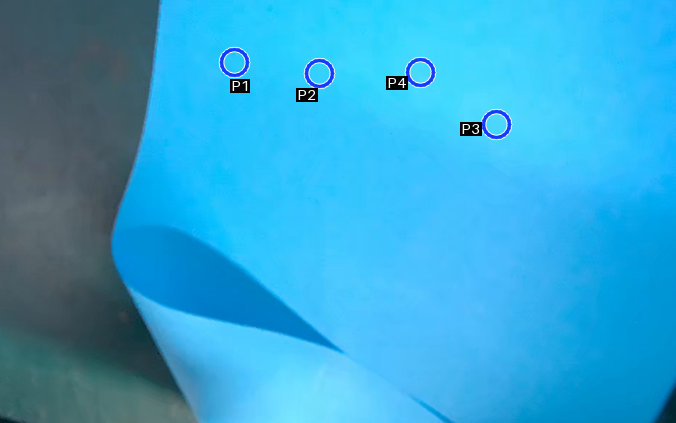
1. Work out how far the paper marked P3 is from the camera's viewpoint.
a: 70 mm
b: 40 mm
a
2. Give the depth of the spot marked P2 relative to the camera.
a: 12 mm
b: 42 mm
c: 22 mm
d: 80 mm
d
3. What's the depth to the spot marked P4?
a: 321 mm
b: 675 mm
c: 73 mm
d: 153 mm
c
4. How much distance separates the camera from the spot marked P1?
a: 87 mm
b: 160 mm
a
